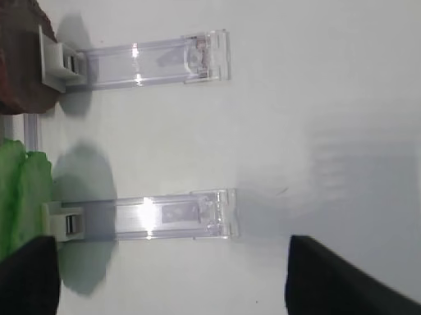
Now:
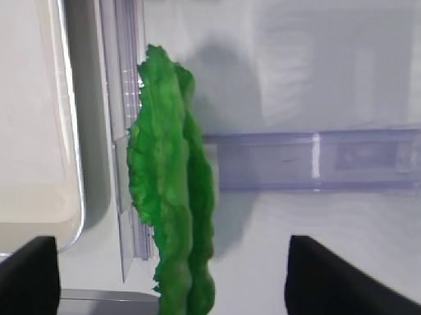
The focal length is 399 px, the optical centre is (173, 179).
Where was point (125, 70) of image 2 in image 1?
hidden
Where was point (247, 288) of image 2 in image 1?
out of view
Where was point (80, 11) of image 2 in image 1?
[4, 128]
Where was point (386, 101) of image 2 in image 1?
[186, 177]
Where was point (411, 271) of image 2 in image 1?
[223, 299]
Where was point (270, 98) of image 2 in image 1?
[117, 176]
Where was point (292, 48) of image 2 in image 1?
[128, 146]
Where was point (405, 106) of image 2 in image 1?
[198, 179]
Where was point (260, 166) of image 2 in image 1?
[114, 222]
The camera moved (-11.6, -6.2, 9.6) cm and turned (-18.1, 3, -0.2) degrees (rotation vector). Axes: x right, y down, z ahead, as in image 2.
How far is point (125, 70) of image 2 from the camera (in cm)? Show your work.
In image 1: hidden, so can't triangulate
Depth: about 22.3 cm
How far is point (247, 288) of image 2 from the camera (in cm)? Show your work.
In image 1: out of view, so can't triangulate
Depth: about 25.1 cm
